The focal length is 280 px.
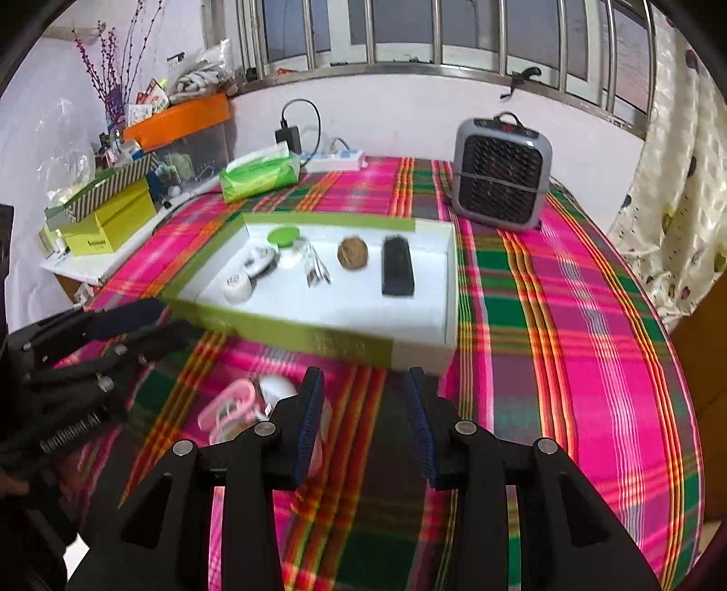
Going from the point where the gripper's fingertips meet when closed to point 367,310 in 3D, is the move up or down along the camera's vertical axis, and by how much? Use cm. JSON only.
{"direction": "up", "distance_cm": 3.2}

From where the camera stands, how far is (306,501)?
12.6cm

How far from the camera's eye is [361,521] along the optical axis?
0.385ft

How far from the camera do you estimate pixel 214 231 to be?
351mm

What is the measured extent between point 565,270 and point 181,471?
0.354 m

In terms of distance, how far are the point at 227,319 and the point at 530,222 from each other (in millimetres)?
331

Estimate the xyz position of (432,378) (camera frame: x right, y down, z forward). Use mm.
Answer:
(48, 50, 180)

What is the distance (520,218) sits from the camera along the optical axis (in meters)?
0.280

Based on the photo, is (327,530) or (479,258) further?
(479,258)

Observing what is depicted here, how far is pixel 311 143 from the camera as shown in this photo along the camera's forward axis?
1.908ft

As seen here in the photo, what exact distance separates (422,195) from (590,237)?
275mm

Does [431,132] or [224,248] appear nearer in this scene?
[224,248]

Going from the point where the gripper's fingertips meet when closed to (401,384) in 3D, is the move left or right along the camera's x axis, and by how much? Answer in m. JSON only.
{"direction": "right", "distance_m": 0.025}

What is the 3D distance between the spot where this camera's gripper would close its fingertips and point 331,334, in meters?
0.050

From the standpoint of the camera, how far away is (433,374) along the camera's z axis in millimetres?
180

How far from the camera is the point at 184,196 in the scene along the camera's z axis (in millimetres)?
511

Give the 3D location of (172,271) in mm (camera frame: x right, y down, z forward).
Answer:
(-238, -42, 291)

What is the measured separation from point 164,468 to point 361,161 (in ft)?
1.772

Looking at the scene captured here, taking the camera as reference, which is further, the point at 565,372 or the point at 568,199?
the point at 568,199

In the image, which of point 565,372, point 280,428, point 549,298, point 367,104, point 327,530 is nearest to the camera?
point 280,428

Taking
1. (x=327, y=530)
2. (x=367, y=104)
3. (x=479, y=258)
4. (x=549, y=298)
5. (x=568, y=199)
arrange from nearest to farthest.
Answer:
1. (x=327, y=530)
2. (x=549, y=298)
3. (x=479, y=258)
4. (x=568, y=199)
5. (x=367, y=104)

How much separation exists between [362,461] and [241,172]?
18.41 inches

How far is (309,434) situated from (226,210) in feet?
1.387

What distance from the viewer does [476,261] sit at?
0.268 metres

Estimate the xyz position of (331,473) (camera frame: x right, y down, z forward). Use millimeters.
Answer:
(-17, 97, 139)

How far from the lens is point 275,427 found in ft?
0.252

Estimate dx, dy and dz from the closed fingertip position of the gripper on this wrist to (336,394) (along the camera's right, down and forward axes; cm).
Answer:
(-1.8, 2.2, 4.7)
